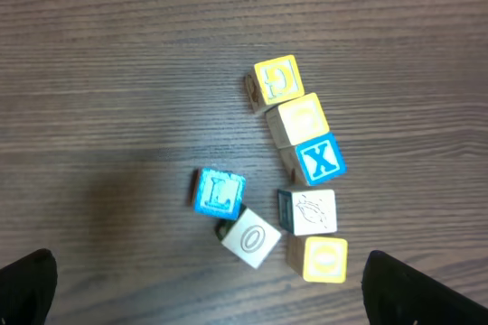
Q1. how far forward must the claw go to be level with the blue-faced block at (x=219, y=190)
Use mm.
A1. about 95 millimetres

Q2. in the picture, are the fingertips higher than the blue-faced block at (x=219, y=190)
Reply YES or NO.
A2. NO

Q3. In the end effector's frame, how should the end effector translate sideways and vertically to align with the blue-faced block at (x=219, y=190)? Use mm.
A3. right by 10 millimetres, down by 29 millimetres

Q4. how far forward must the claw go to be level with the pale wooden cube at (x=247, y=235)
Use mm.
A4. about 83 millimetres

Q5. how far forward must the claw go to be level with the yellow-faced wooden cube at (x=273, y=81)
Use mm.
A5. about 132 millimetres

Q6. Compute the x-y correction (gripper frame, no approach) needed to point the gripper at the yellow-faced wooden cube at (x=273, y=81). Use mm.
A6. right by 47 millimetres, up by 34 millimetres

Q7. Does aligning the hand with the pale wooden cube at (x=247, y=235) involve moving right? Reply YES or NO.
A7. YES

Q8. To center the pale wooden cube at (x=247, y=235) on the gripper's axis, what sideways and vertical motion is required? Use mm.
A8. right by 28 millimetres, down by 56 millimetres

